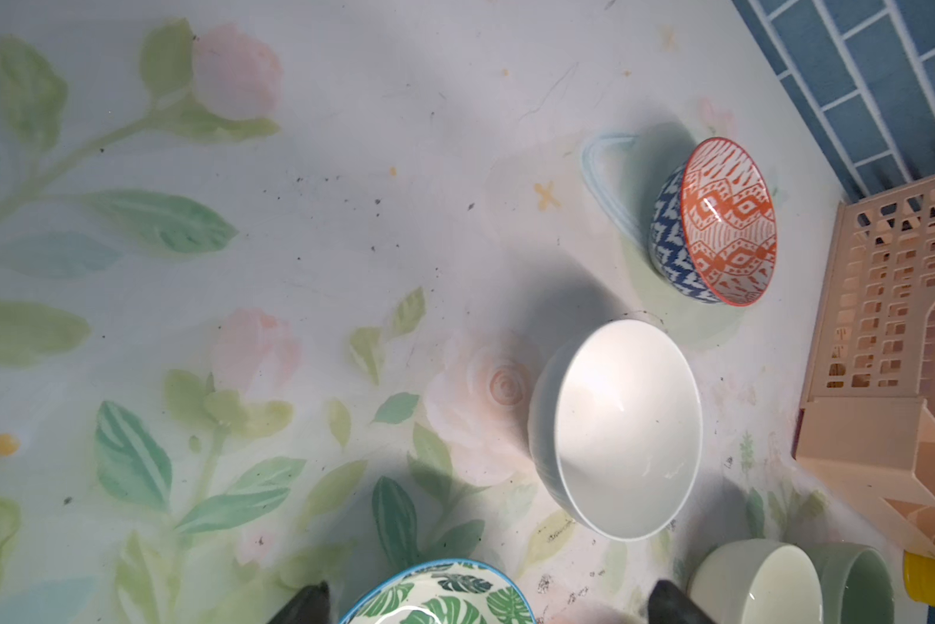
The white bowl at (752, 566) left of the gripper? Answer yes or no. No.
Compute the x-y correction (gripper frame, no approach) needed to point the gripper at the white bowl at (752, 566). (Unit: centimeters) Right: 19.6 cm, then down: 16.8 cm.
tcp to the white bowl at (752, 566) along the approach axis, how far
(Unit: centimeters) 13.4 cm.
